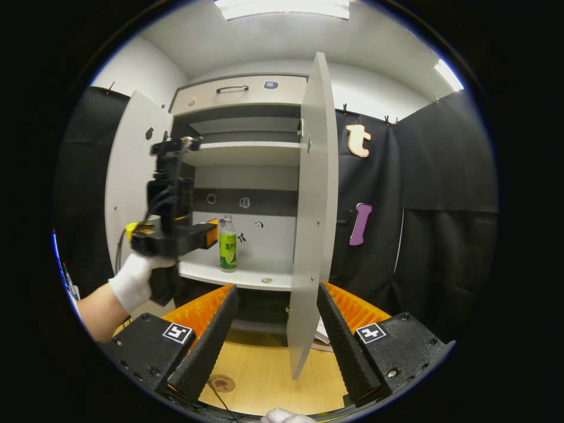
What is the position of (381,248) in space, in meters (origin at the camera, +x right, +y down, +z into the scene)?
(0.680, 0.270, 1.038)

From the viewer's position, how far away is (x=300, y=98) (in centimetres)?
45.8

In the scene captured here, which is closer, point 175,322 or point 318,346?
point 175,322

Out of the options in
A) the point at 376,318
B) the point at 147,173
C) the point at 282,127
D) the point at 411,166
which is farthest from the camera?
the point at 411,166

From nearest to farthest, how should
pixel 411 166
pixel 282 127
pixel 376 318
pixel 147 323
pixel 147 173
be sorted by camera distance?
pixel 147 323 < pixel 376 318 < pixel 147 173 < pixel 282 127 < pixel 411 166

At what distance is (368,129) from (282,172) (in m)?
0.843

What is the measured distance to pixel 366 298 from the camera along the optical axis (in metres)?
1.030

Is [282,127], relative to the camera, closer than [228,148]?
No

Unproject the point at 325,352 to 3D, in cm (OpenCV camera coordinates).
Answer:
(16.8, 55.9, 40.5)

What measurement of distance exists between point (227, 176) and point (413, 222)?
1.167 meters

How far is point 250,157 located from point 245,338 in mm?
777

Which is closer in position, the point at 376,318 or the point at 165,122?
the point at 376,318

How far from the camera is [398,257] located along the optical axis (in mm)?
1016

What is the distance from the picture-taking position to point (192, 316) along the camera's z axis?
81mm

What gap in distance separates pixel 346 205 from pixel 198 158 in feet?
2.782

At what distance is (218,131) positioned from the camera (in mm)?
688

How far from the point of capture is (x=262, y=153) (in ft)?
1.779

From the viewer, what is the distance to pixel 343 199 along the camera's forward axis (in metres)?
1.026

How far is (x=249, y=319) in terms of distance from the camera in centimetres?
55.9

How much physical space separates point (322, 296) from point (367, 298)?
1.252 meters

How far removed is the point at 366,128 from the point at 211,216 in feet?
3.917

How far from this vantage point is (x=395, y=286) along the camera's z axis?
962 millimetres

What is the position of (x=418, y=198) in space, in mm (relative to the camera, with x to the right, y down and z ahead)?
(911, -127, 902)
